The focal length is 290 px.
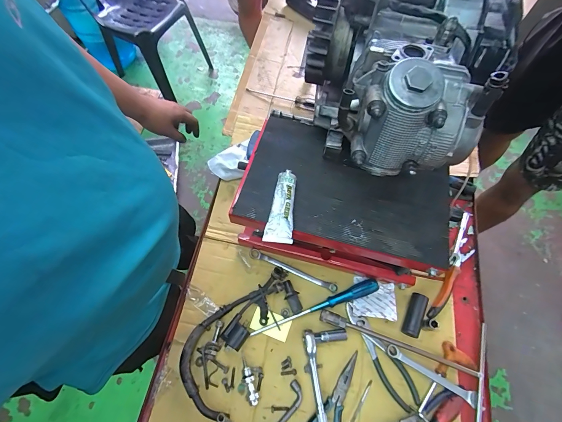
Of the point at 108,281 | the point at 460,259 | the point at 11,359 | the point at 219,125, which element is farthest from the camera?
the point at 219,125

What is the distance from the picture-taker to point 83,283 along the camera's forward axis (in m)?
0.215

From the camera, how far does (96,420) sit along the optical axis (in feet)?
3.535

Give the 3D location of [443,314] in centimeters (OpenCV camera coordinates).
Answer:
(32.1, 20.4, 57.5)

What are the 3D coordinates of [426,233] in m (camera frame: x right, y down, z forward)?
(0.237, 0.037, 0.473)

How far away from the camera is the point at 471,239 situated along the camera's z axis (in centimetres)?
64.3

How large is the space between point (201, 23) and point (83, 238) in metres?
2.404

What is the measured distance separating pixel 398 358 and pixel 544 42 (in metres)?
0.917

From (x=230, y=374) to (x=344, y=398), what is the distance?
0.204 meters

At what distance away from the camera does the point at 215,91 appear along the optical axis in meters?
1.762

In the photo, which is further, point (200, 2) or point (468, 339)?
point (200, 2)

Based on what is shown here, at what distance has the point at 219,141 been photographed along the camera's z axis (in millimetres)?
1608

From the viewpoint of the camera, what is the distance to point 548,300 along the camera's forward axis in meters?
1.304

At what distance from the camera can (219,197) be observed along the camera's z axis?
2.226ft

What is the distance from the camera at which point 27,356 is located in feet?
0.620

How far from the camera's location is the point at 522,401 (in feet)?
3.662

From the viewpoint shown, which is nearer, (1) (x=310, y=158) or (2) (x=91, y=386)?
(2) (x=91, y=386)

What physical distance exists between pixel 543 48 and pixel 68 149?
3.611 ft

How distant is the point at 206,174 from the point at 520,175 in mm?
1289

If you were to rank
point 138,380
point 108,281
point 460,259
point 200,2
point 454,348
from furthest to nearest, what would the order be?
point 200,2
point 138,380
point 460,259
point 454,348
point 108,281

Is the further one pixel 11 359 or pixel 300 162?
pixel 300 162

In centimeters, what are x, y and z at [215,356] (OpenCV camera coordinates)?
(-11.8, 26.3, 52.6)

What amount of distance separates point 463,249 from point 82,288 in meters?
0.677
